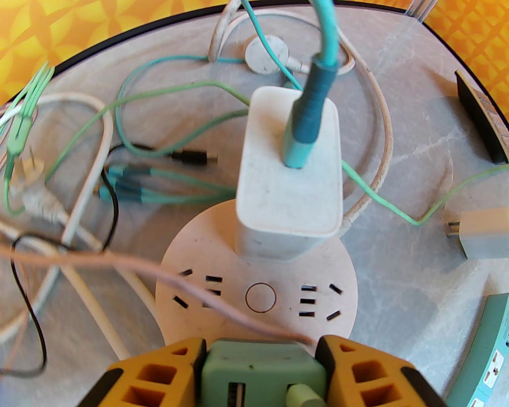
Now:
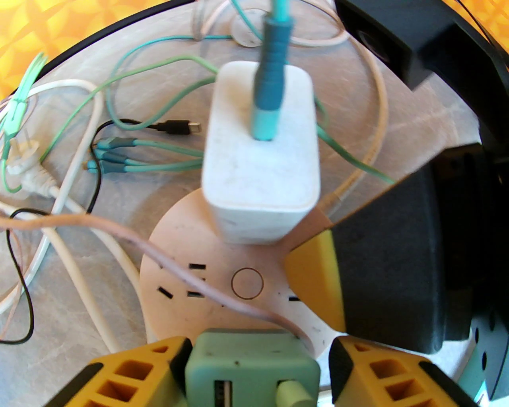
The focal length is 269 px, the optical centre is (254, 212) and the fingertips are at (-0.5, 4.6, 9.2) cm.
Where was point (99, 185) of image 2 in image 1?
[116, 218]
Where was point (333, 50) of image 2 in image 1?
[341, 79]
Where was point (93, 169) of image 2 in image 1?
[106, 197]
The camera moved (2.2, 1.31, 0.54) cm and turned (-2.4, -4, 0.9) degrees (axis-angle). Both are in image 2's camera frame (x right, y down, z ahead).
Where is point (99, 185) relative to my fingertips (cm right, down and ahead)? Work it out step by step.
Same point in image 1: (116, 218)
Lens distortion: too large to triangulate
Depth ≈ 13.3 cm
Right of the camera ≈ -8.9 cm
Down from the camera ≈ -1.5 cm
From the fingertips = (right, down, depth) − fingertips = (-8.9, -1.5, 13.3) − (-0.5, 4.6, 9.2) = (-8.4, -6.1, 4.1) cm
Would the fingertips close on that exact spot? no
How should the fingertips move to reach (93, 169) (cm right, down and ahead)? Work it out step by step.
Same point in image 1: (106, 197)
Lens distortion: too large to triangulate
Depth ≈ 14.8 cm
Right of the camera ≈ -10.5 cm
Down from the camera ≈ -2.8 cm
From the fingertips = (right, down, depth) − fingertips = (-10.5, -2.8, 14.8) − (-0.5, 4.6, 9.2) = (-10.0, -7.4, 5.6) cm
Would the fingertips close on that exact spot? no
